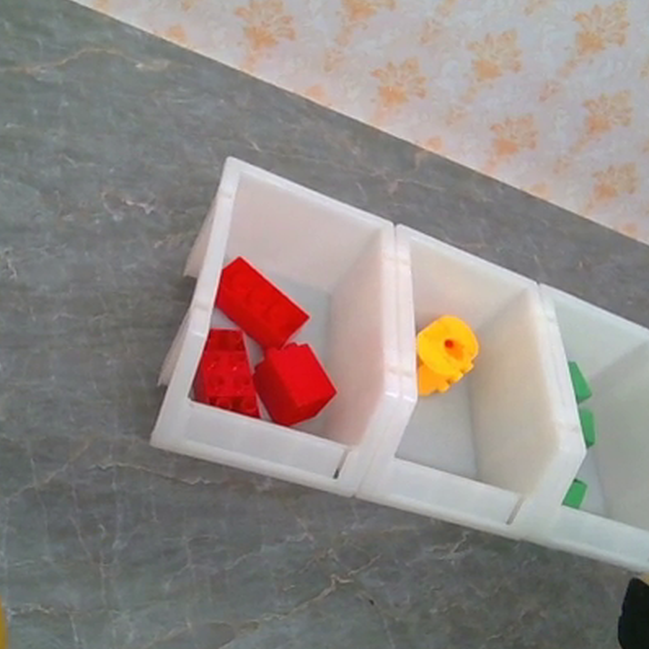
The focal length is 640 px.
Is the red lego at pixel (263, 312) beyond where the jaws end up after a 70 cm advance along their pointing direction? Yes or no? -> No
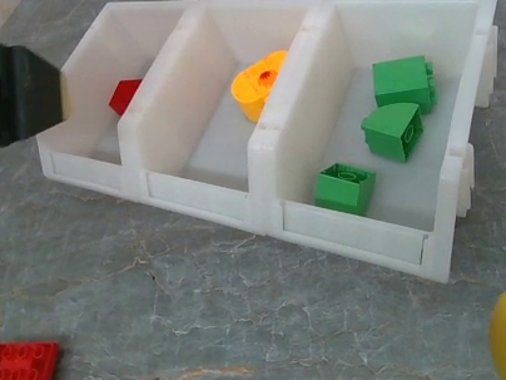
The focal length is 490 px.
Is the green lego at pixel (343, 187) beyond where the jaws end up after a 50 cm advance along their pointing direction? Yes or no? -> No
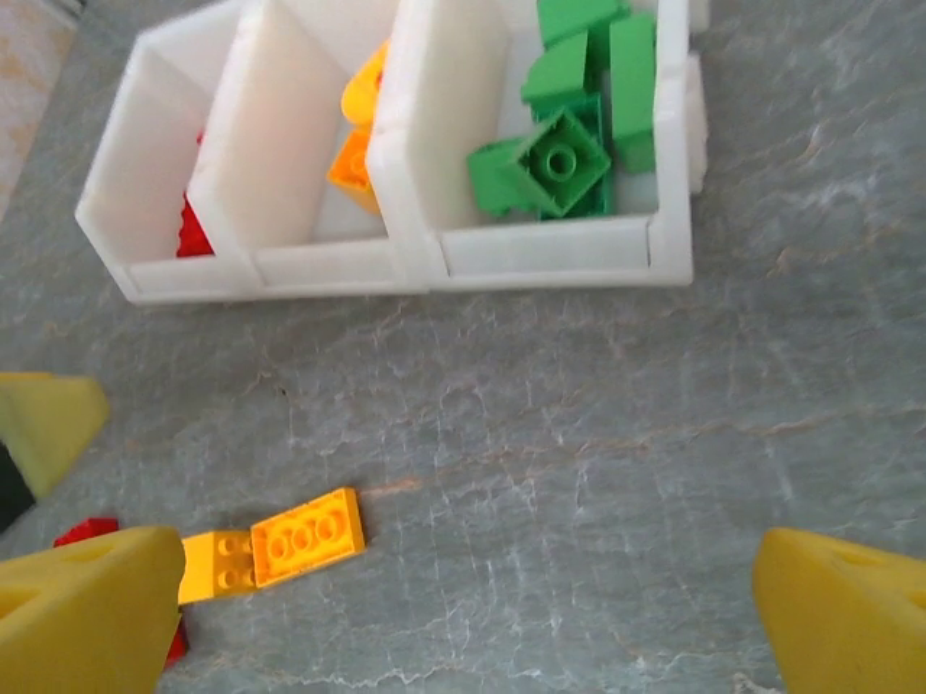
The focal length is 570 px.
Is the green lego at pixel (557, 165) beyond where the jaws end up after a 9 cm advance along their pointing direction? Yes or no? -> Yes
